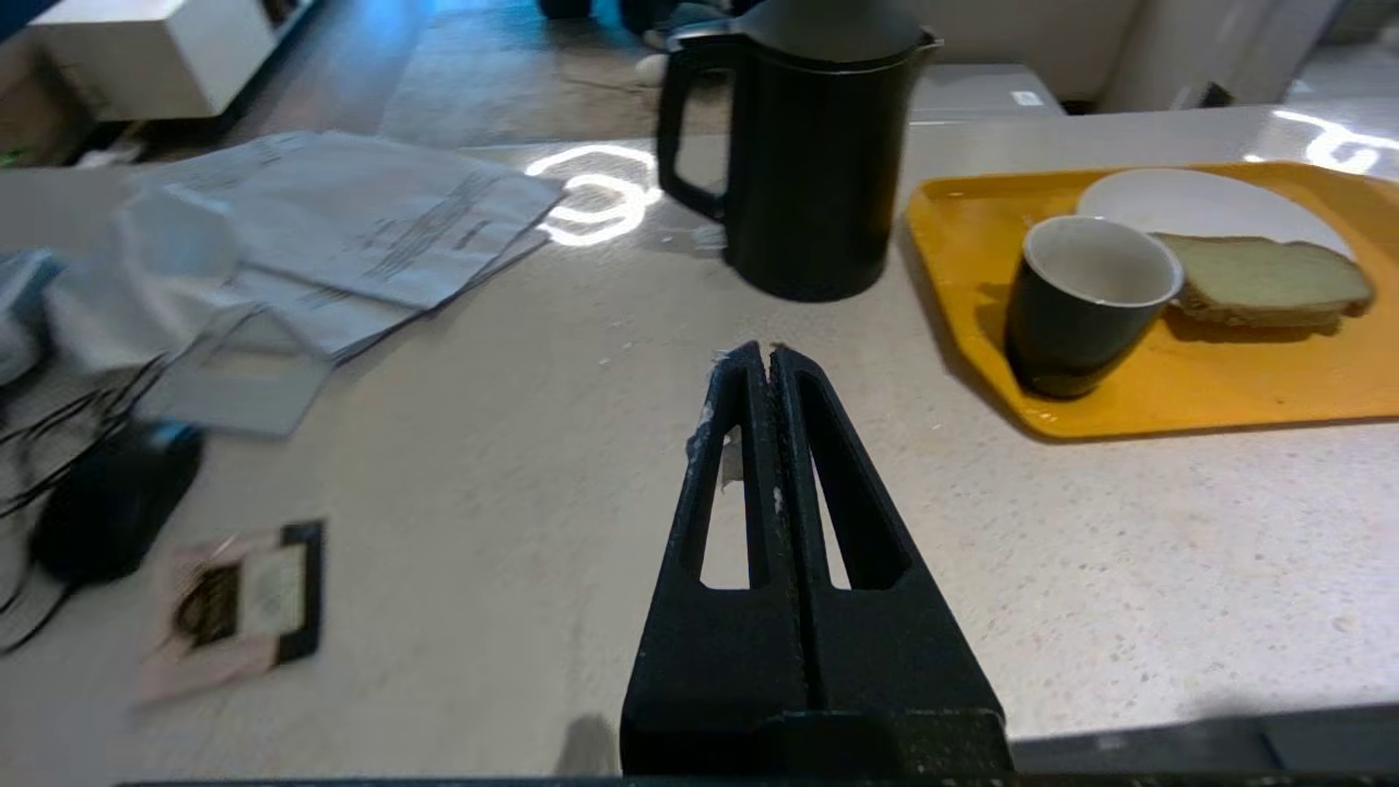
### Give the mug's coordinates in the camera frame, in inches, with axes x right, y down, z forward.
10.7, -3.5, 19.1

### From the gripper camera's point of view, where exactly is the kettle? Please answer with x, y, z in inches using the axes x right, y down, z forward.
2.9, -8.5, 17.3

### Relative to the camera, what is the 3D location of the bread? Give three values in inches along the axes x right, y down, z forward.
16.8, -3.7, 21.0

